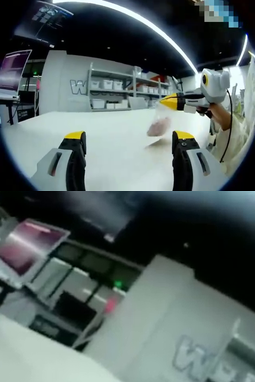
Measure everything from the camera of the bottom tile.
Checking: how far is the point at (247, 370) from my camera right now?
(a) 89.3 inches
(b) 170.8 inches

(a)

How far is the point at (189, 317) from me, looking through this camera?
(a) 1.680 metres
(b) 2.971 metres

(b)

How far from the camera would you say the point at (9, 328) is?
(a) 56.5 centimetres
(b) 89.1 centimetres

(a)

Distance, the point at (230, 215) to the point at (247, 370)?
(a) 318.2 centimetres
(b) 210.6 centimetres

(b)

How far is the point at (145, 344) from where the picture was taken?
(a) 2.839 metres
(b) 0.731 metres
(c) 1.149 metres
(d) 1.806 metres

(a)

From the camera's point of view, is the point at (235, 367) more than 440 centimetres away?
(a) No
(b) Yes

(a)

